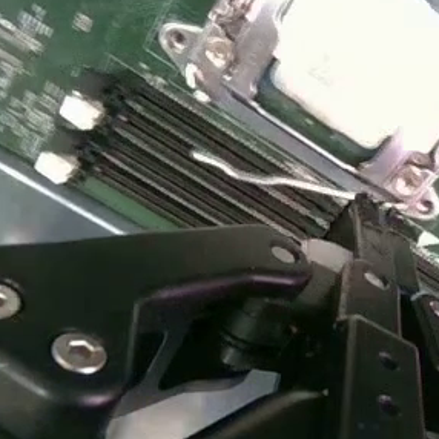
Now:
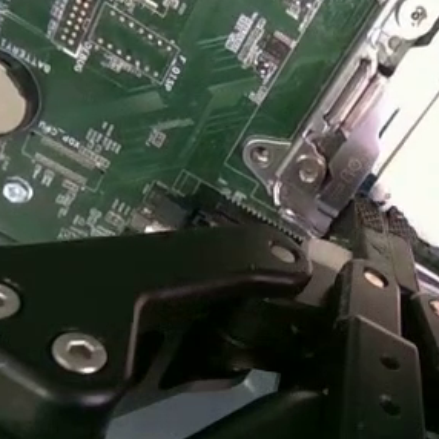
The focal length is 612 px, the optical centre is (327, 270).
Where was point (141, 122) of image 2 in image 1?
[68, 5]
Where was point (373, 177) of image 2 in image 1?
[277, 60]
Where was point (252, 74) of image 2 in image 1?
out of view
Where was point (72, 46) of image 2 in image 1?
out of view
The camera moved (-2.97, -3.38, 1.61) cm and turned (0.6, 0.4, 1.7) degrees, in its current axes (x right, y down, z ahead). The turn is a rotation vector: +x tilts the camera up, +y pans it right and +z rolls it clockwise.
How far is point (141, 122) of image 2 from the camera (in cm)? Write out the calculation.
Same point in image 1: (68, 5)
Lens distortion: small
With the camera's turn undone = (68, 5) rotated by (-0.6, -0.4, -1.7) degrees = (56, 20)
Disparity in y = 20 - 122 = -102 px
Pixels from centre = 20 - 270 = -250 px
Depth = (focal length * move down - pixels from centre * move ahead) / disparity = (612 * (-3.38) - (-250) * 1.61) / (-102) = (-2068.56 - (-402.5)) / (-102) = -1666.06 / (-102) = 16.3 cm
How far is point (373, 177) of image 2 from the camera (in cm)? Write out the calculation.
Same point in image 1: (277, 60)
Lens distortion: small
With the camera's turn undone = (277, 60) rotated by (-0.6, -0.4, -1.7) degrees = (267, 69)
Disparity in y = 69 - 177 = -108 px
Pixels from centre = 69 - 270 = -201 px
Depth = (focal length * move down - pixels from centre * move ahead) / disparity = (612 * (-3.38) - (-201) * 1.61) / (-108) = (-2068.56 - (-323.61)) / (-108) = -1744.95 / (-108) = 16.2 cm
